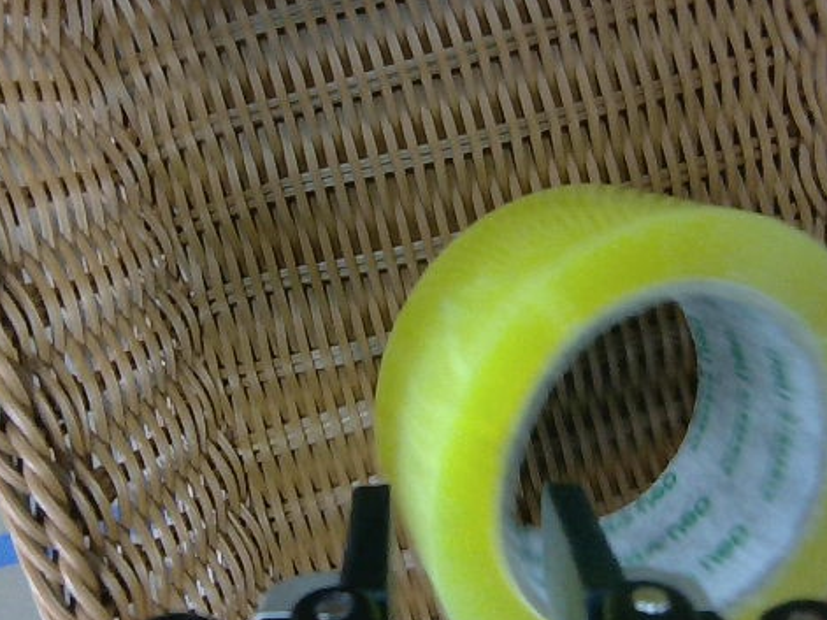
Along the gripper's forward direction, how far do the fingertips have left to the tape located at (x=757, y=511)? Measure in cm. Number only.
4.0

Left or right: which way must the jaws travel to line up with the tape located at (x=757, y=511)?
right

